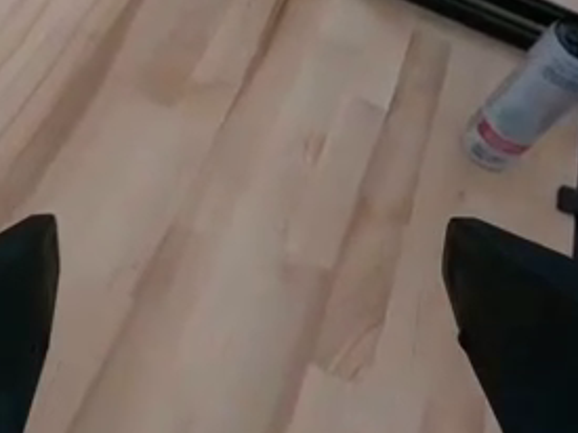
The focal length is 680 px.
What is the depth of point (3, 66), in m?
0.62
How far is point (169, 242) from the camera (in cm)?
54.8
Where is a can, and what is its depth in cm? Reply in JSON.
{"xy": [568, 59], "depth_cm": 54.0}
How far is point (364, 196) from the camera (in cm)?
60.8
